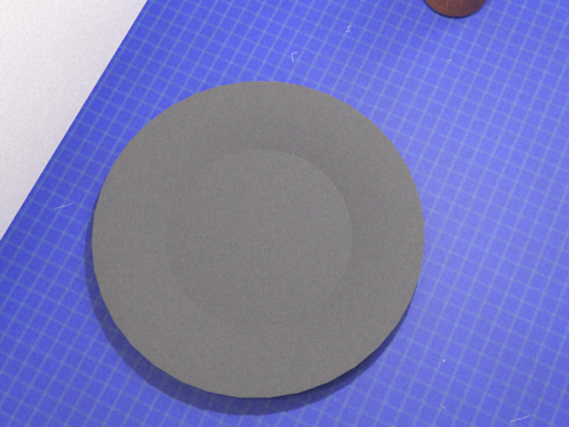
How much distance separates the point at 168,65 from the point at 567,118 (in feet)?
1.000

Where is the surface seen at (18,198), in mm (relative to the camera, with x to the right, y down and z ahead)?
(-192, -11, 625)

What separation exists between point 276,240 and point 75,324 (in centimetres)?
15.2

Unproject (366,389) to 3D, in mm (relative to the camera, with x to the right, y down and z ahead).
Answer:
(55, 119, 582)

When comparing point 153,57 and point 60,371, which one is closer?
point 60,371

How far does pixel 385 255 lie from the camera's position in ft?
1.971

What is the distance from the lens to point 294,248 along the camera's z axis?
2.009 feet

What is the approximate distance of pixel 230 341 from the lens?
587mm

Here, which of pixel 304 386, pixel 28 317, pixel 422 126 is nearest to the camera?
pixel 304 386

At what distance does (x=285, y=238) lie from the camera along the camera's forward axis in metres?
0.615

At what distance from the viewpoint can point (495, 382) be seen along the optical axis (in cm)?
58.1

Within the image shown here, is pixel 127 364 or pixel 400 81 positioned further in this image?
pixel 400 81

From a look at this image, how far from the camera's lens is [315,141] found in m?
0.634

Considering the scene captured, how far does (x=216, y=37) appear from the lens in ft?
2.217

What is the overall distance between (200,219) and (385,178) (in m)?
0.136

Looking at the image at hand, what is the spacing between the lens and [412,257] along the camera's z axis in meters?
0.595

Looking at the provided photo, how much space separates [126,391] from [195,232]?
12.0 cm
